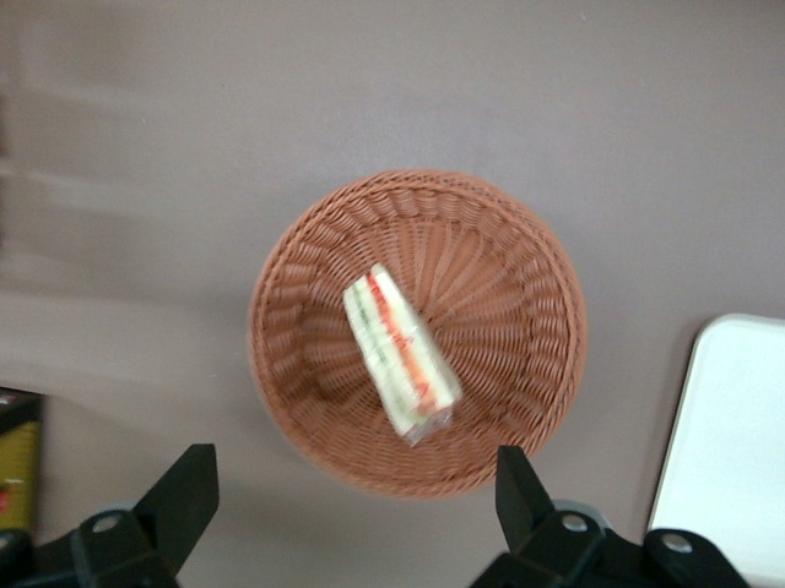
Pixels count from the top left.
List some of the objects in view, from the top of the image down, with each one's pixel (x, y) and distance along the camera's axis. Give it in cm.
1. brown wicker basket: [497, 290], 44.7 cm
2. wrapped sandwich: [418, 391], 35.6 cm
3. white plastic tray: [723, 479], 47.9 cm

